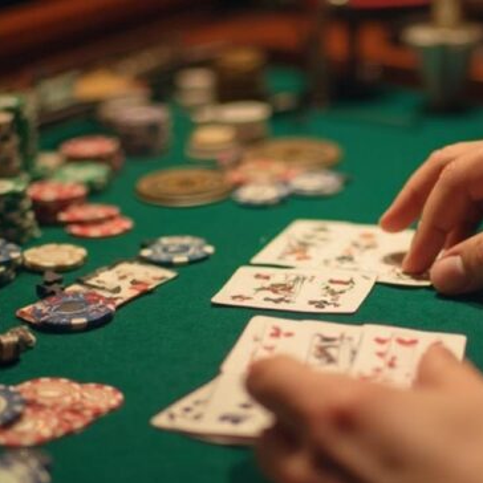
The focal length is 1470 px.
Compute the real length of the round gold object located at (x=297, y=151). Give it in inches.
Answer: 2.5 inches
How far off is the round gold object located at (x=297, y=151) from whoever took this picture, in inches?
Answer: 38.7 inches
